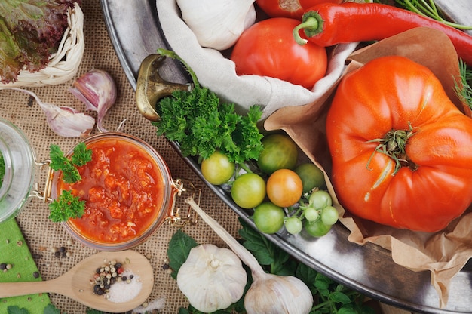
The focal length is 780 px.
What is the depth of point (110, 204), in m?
0.562
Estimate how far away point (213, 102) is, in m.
0.541
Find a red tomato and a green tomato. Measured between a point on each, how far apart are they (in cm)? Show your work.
Red tomato: pixel (278, 53), depth: about 55.1 cm
Green tomato: pixel (277, 153), depth: about 56.1 cm
Gap across the image: about 7.0 cm
Depth gap = 56.1 - 55.1 = 1.0 cm
Straight-line distance = sqrt(gap across the image^2 + depth gap^2) = sqrt(7.0^2 + 1.0^2) = 7.1 cm
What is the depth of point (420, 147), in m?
0.517
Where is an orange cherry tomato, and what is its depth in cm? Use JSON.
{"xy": [284, 187], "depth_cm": 54.3}
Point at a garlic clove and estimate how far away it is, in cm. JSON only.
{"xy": [96, 93], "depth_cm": 60.1}
